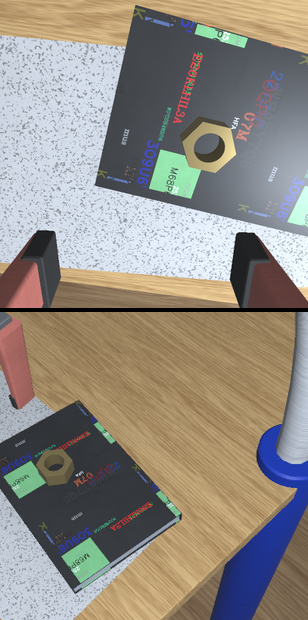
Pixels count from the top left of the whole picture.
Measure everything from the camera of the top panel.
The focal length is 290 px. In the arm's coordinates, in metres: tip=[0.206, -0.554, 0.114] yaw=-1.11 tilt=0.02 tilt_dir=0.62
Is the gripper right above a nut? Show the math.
Nut: at (215, 156)
Going straight down, the gripper lands at: (146, 151)
Offset right in the picture ≈ 0.057 m
Offset up in the picture ≈ 0.000 m
Picture right, in the arm's axes = (cos(yaw), sin(yaw)) = (cos(-1.11), sin(-1.11)) = (0.445, -0.896)
Picture up, in the arm's axes = (-sin(yaw), cos(yaw)) = (0.896, 0.445)
Move = offset right × picture right + offset up × picture up = 0.057 × (0.445, -0.896) + 0.000 × (0.896, 0.445) = (0.025, -0.051) m
New position = tip + move = (0.206, -0.554) + (0.025, -0.051) = (0.231, -0.605) m
Length of the move = √(0.025² + (-0.051)²) = 0.057 m
Lined up (within 0.02 m)? 0.057 ≥ 0.02, so no
